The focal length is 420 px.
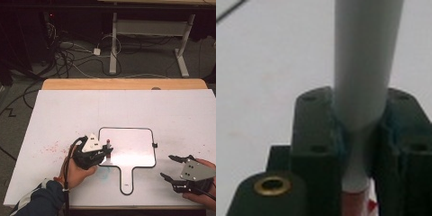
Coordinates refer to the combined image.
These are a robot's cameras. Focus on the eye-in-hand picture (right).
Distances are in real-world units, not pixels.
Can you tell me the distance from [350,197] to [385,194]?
0.018 meters

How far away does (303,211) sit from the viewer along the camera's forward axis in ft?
0.227

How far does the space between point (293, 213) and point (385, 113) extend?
0.140 feet

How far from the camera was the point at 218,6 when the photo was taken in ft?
0.775

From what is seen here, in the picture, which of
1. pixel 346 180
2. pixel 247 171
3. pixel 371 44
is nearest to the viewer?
pixel 371 44

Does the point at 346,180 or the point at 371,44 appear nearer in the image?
the point at 371,44

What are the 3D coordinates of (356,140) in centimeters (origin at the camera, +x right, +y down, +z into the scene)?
(0.8, 0.8, 10.1)

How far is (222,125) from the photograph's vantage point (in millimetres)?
176

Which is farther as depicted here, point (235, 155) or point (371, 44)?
point (235, 155)

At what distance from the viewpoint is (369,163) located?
0.344ft

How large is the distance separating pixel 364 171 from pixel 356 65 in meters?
0.031

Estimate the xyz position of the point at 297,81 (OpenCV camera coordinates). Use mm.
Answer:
(-12, -12, 191)

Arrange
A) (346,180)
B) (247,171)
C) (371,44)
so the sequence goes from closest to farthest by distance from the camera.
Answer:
(371,44) < (346,180) < (247,171)

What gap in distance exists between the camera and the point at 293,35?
0.695 ft

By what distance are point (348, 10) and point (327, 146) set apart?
0.027 metres

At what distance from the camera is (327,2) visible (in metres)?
0.228

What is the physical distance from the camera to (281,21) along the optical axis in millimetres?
220

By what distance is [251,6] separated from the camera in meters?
0.229

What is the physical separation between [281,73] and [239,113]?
0.029 meters

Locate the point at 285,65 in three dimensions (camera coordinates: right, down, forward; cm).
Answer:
(-1.8, -1.9, 19.8)

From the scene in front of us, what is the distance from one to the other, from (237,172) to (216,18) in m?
0.098

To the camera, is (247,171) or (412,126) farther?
(247,171)

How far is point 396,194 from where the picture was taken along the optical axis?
8.4cm
